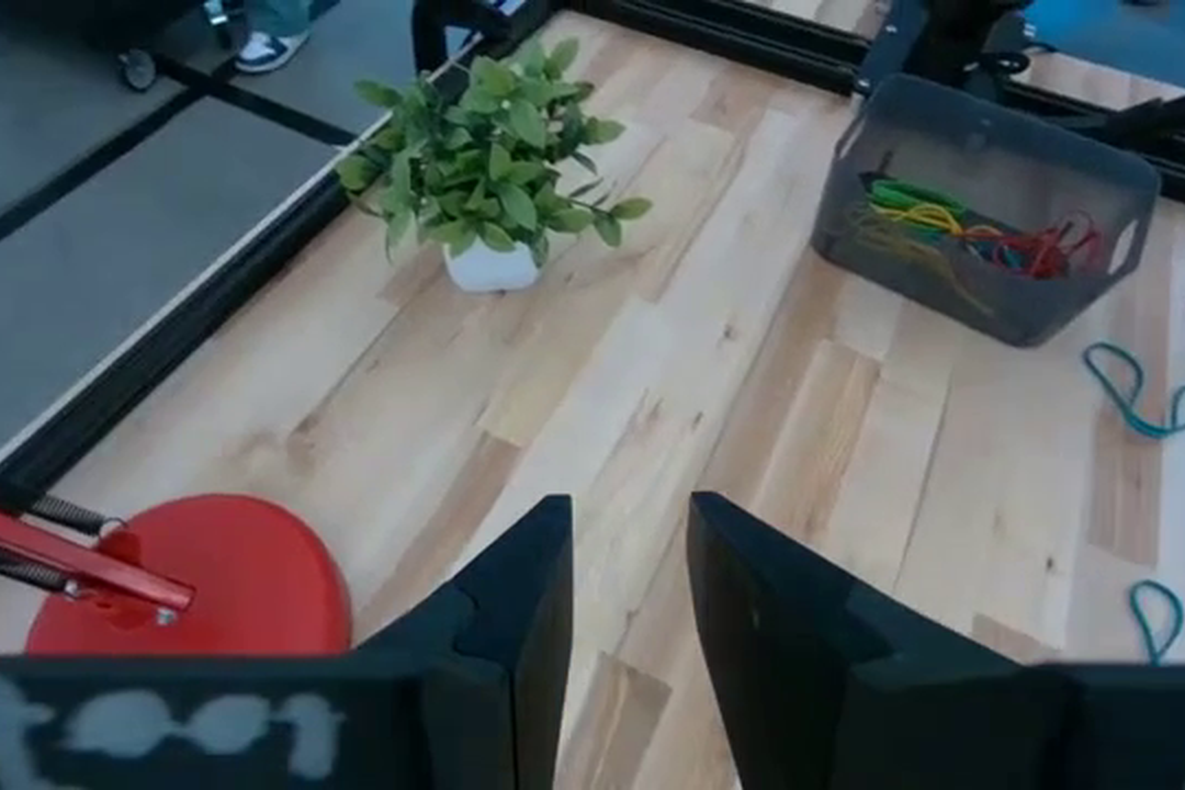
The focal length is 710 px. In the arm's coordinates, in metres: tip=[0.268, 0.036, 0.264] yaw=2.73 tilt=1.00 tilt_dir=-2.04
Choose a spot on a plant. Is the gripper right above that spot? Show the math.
Plant: at (472, 152)
Where the gripper would land: below the image
Offset right in the image ~ -0.055 m
Offset up in the image ~ 0.294 m
Image right, in the arm's axes = (cos(yaw), sin(yaw)) = (cos(2.73), sin(2.73)) = (-0.916, 0.400)
Image up, in the arm's axes = (-sin(yaw), cos(yaw)) = (-0.400, -0.916)
Move = offset right * image right + offset up * image up = -0.055 * (-0.916, 0.400) + 0.294 * (-0.400, -0.916) = (-0.067, -0.291) m
Target = tip + move = (0.268, 0.036) + (-0.067, -0.291) = (0.201, -0.255) m
Distance to move = sqrt((-0.067)**2 + (-0.291)**2) = 0.299 m
Lined up (within 0.02 m)? 0.299 >= 0.02, so no
